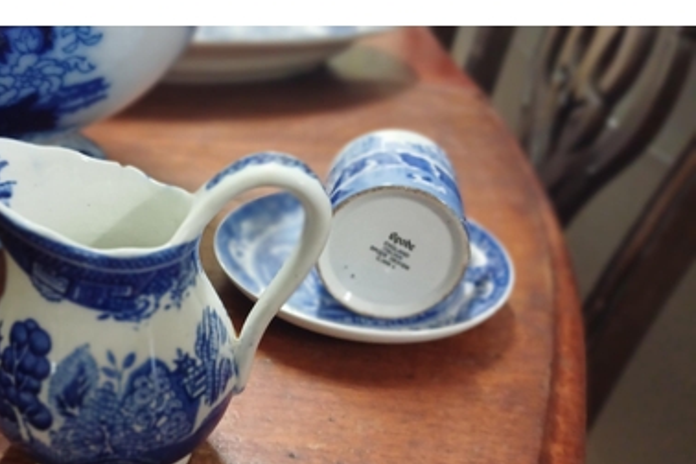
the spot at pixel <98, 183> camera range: 38.7 centimeters
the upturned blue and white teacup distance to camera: 45.1 centimeters
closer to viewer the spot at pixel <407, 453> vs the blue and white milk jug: the blue and white milk jug
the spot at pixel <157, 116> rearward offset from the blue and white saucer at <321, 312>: 16.8 centimeters
